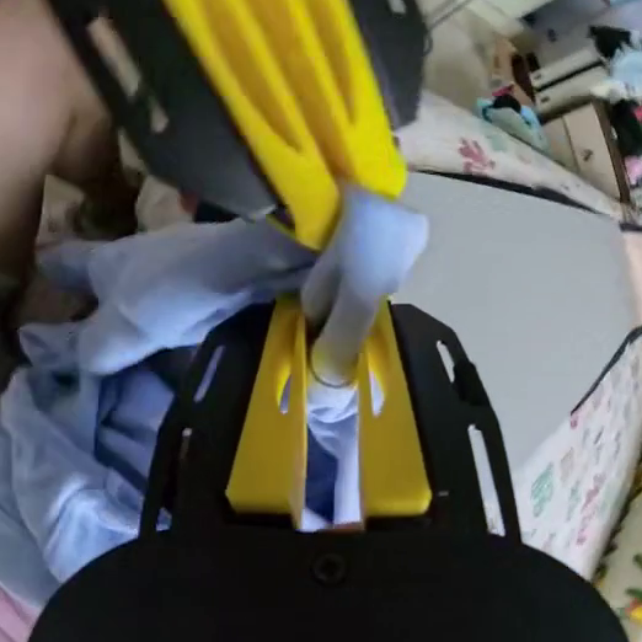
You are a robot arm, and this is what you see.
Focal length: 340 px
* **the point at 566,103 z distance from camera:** 141.1 centimetres.
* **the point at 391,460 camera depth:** 6.7 centimetres.
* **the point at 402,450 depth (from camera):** 6.8 centimetres.
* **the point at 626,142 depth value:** 125.3 centimetres.
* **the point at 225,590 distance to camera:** 4.3 centimetres.
